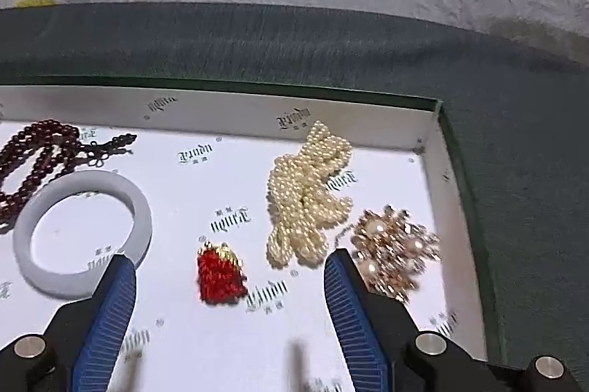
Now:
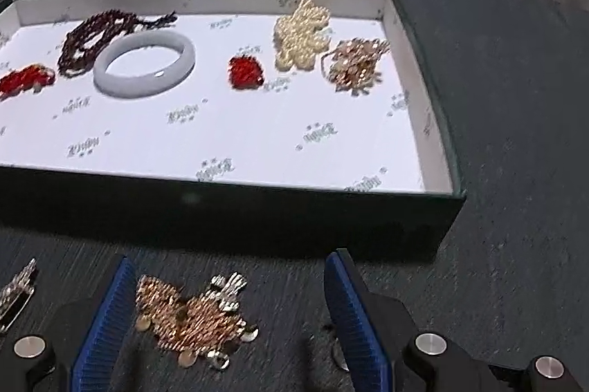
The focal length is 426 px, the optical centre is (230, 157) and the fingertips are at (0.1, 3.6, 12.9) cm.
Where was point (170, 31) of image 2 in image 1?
[120, 174]
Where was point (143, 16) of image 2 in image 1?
[90, 135]
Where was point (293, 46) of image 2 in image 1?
[296, 222]
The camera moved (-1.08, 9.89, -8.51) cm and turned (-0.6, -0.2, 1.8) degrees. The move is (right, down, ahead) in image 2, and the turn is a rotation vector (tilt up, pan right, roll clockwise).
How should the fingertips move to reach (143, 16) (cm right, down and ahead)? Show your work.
Match in image 1: (90, 135)
Lens distortion: small
Corrected for the turn = (90, 135) rotated by (0.6, 0.2, -1.8) degrees = (91, 135)
Shift in y = 135 - 16 = 119 px
Pixels from centre = 135 - 157 = -22 px
Depth = (focal length * move down - pixels from centre * move ahead) / shift = (426 * 9.89 - (-22) * (-8.51)) / 119 = (4213.14 - 187.22) / 119 = 4025.92 / 119 = 33.8 cm
Right of the camera: about -7.3 cm
Down from the camera: about -11.8 cm
Offset = (right, down, depth) - fingertips = (-7.3, -11.8, 33.8) - (0.1, 3.6, 12.9) = (-7.4, -15.4, 20.9) cm
Is that point where the fingertips would close? no
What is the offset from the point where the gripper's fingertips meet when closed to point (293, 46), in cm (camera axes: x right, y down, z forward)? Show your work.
Match in image 1: (296, 222)
Lens distortion: small
Corrected for the turn = (296, 222) rotated by (0.6, 0.2, -1.8) degrees = (299, 215)
Shift in y = 215 - 46 = 169 px
Pixels from centre = 215 - 157 = 58 px
Depth = (focal length * move down - pixels from centre * move ahead) / shift = (426 * 9.89 - 58 * (-8.51)) / 169 = (4213.14 - (-493.58)) / 169 = 4706.72 / 169 = 27.9 cm
Right of the camera: about 4.3 cm
Down from the camera: about -7.5 cm
Offset = (right, down, depth) - fingertips = (4.3, -7.5, 27.9) - (0.1, 3.6, 12.9) = (4.2, -11.1, 15.0) cm
Is that point where the fingertips would close? no
